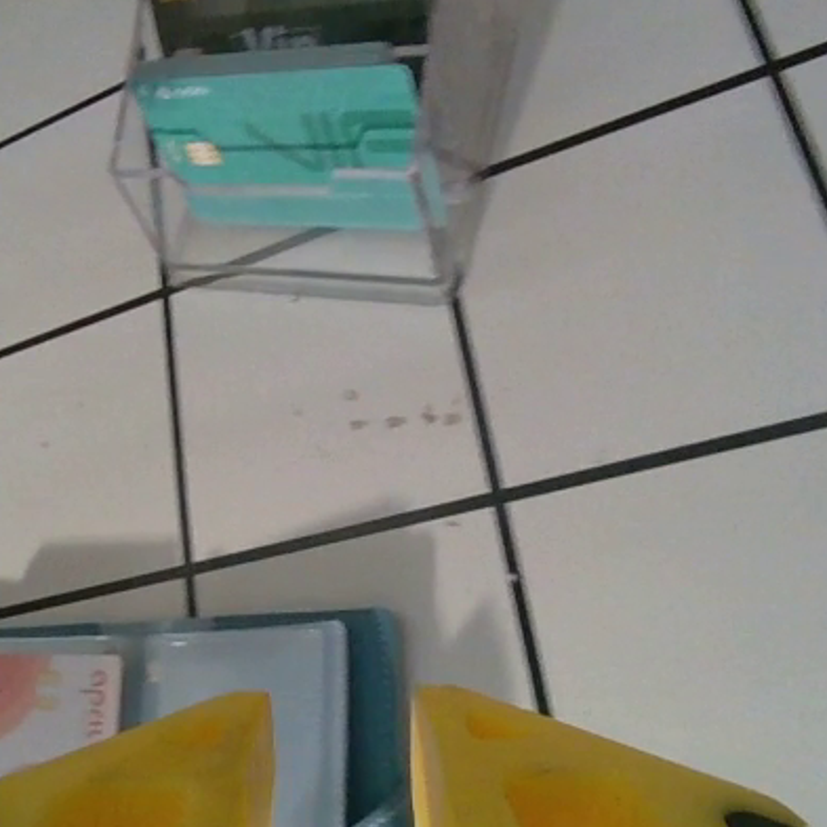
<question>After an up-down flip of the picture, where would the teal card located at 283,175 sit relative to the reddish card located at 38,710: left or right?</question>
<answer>right</answer>
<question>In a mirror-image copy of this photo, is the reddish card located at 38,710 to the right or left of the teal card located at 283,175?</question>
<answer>right</answer>
